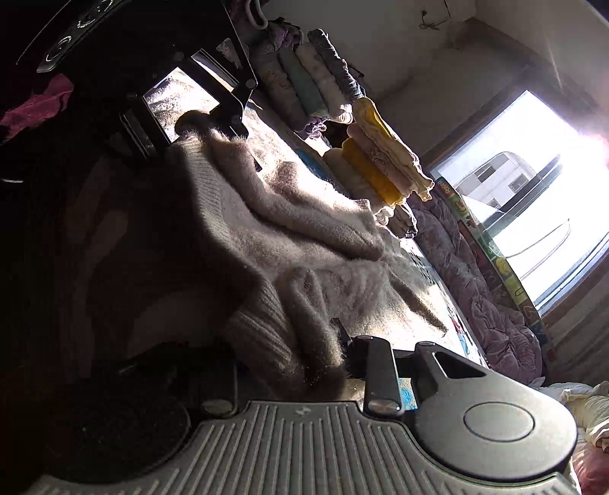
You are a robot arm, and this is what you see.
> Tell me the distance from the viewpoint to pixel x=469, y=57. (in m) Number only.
1.784
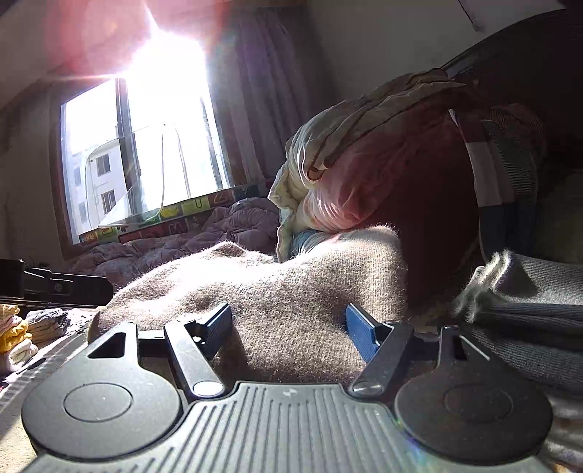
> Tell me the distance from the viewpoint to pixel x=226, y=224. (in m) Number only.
1.454
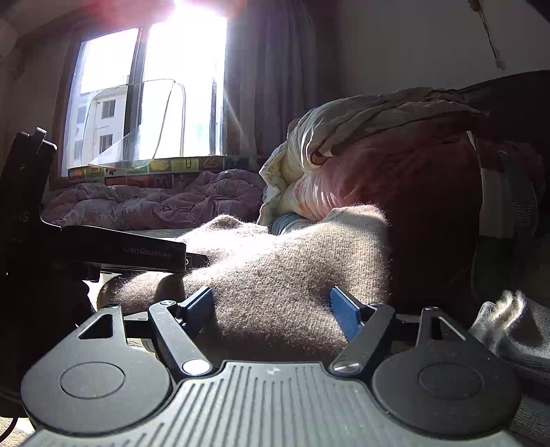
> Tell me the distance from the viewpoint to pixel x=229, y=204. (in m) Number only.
1.222
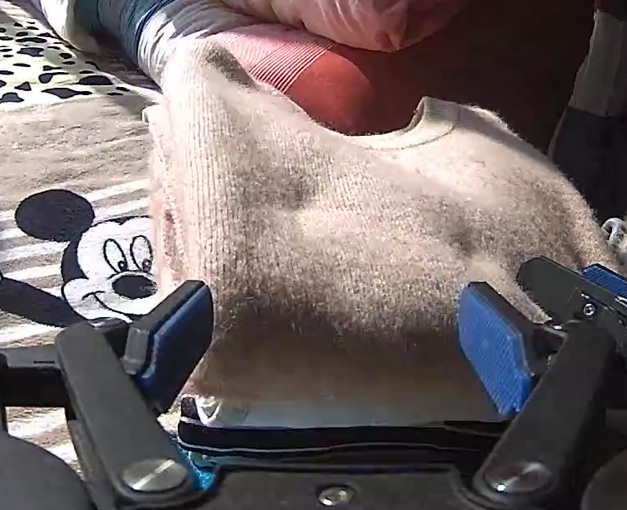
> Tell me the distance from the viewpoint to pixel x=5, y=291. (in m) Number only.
0.349
